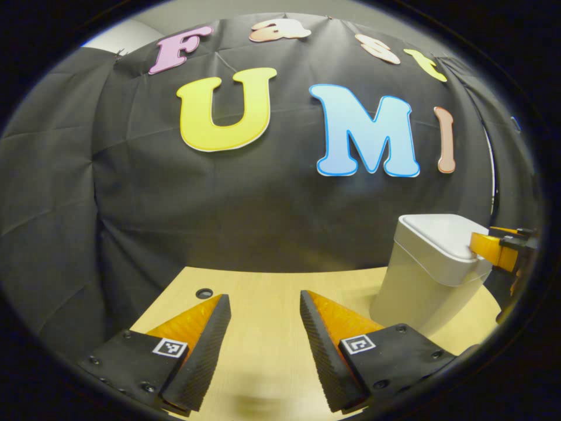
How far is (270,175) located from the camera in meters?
0.529

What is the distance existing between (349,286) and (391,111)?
2.204 ft

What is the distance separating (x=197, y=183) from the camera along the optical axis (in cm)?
53.5

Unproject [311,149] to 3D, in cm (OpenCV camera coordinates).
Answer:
(9.0, -19.5, 50.6)

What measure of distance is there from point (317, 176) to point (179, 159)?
0.431 m

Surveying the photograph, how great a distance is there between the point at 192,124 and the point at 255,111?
202 mm

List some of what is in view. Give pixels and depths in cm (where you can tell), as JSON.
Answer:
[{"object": "white desktop garbage bin", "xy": [429, 275]}, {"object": "wooden desk", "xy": [262, 293], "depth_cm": 53.9}]

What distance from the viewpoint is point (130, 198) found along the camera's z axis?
547 millimetres

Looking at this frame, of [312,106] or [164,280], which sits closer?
[312,106]

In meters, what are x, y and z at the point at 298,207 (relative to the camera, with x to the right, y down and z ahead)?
(0.053, -0.009, 0.551)

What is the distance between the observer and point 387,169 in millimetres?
501

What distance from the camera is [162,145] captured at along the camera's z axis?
50.1 cm

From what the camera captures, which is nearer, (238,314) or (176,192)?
(238,314)

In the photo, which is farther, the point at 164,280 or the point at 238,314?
the point at 164,280

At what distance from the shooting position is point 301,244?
58.4cm

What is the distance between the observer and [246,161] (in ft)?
1.699

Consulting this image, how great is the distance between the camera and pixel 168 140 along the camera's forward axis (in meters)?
0.498

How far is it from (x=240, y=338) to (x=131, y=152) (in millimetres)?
777
